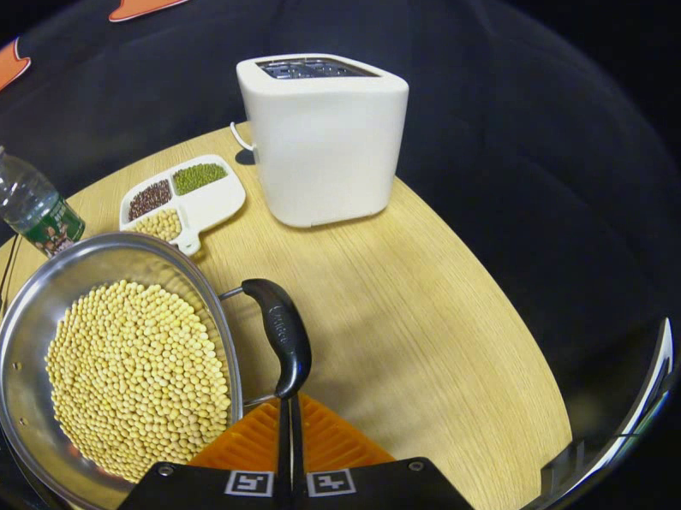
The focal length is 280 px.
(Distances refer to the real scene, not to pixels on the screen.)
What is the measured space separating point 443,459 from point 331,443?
0.434ft

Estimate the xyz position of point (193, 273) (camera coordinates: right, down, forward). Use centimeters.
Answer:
(-9.5, 1.3, 16.0)

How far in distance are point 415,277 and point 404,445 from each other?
6.16 inches

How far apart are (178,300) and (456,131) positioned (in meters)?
0.62

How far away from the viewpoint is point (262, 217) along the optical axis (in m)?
0.28

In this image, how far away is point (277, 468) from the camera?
66mm

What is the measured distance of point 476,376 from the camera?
18.3 cm

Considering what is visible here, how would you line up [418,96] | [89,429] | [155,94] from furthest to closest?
1. [418,96]
2. [155,94]
3. [89,429]

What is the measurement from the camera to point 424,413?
6.49 inches

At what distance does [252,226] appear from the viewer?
0.879 feet

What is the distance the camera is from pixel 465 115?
478 mm

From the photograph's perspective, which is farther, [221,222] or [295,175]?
[221,222]

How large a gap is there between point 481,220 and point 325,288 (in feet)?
1.75

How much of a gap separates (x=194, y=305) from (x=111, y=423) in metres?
0.15

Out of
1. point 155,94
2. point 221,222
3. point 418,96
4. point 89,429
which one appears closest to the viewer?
point 89,429

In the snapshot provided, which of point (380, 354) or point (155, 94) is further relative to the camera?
point (155, 94)

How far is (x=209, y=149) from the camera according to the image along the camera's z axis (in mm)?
388

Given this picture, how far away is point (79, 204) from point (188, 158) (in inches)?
9.32

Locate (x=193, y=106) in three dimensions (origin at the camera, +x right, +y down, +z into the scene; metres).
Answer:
(-0.267, -0.347, 0.413)

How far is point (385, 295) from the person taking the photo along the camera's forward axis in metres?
0.23

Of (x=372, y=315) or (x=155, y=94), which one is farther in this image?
(x=155, y=94)

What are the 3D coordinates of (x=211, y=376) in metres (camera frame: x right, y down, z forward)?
(-0.092, 0.102, 0.168)

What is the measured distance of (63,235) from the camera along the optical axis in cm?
16.4
